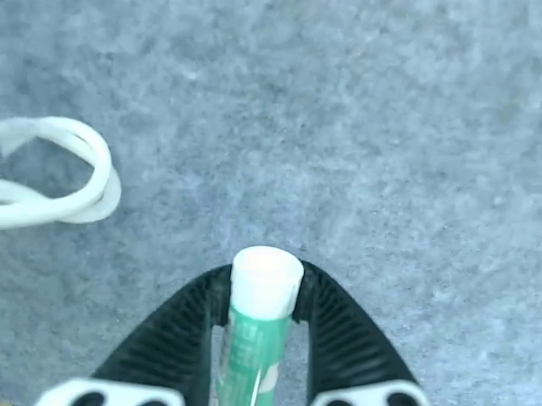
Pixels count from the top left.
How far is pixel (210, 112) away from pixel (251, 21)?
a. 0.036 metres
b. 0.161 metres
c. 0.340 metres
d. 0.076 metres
a. 0.036 metres
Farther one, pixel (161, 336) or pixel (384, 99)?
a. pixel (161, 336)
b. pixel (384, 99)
b. pixel (384, 99)
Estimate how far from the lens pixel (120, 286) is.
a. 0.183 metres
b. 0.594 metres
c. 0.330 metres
a. 0.183 metres
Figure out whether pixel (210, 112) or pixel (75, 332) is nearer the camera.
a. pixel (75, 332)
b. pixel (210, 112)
b. pixel (210, 112)
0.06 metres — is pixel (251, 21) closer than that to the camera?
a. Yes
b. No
b. No
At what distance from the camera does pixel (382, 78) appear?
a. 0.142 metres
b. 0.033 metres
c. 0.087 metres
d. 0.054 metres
a. 0.142 metres
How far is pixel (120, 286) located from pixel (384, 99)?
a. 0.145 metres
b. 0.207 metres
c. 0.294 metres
a. 0.145 metres
